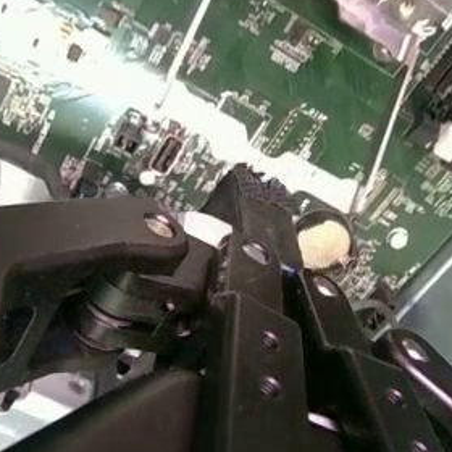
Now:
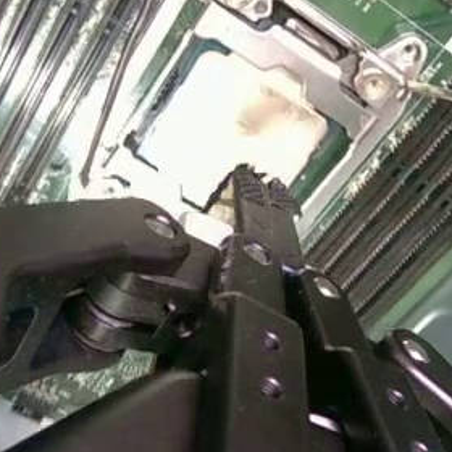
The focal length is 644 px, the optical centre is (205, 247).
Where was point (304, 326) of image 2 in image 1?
on the gripper
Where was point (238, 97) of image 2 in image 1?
out of view
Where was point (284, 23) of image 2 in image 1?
out of view
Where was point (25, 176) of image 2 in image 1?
out of view
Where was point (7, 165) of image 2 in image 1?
out of view
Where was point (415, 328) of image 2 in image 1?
out of view
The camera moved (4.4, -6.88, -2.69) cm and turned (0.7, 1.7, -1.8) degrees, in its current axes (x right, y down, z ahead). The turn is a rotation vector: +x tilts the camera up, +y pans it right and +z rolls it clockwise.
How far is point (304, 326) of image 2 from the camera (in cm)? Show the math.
Same point in image 1: it moves with the camera, so can't triangulate
Depth ≈ 11.4 cm
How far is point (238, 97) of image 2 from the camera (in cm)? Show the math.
Same point in image 1: out of view, so can't triangulate
Depth ≈ 18.1 cm
